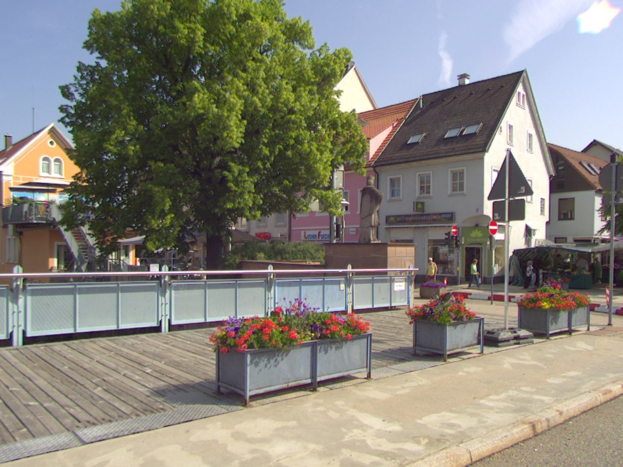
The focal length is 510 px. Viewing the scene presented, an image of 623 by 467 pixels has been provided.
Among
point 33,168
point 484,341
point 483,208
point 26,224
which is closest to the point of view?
point 484,341

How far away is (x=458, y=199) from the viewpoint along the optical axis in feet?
103

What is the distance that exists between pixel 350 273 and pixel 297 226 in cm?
2975

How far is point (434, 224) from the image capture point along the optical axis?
32264 millimetres

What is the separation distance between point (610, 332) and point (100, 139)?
690 inches

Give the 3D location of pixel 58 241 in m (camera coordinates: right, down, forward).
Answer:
(-16.51, 0.49, 32.53)

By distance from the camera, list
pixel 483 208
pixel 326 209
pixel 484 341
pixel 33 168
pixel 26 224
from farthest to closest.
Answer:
pixel 33 168, pixel 26 224, pixel 483 208, pixel 326 209, pixel 484 341

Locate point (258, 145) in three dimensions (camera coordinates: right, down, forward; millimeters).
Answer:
(-1971, -3092, 18847)

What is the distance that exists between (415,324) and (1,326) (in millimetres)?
5720

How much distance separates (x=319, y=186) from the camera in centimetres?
2205

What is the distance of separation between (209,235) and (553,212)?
32489 millimetres

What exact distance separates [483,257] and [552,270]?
20.5ft

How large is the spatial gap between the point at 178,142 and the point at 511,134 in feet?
70.9

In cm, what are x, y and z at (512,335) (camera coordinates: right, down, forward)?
(306, 151, 802)

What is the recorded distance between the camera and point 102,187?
65.3ft

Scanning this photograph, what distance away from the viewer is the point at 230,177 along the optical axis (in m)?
18.1

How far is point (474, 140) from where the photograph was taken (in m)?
31.9

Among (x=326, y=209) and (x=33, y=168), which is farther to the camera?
(x=33, y=168)

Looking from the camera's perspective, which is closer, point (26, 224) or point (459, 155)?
point (459, 155)

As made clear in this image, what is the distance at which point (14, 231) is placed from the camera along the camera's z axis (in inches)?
1436

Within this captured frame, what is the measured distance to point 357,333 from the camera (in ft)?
28.6

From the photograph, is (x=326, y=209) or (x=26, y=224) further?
(x=26, y=224)

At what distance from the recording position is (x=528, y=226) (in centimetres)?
3552
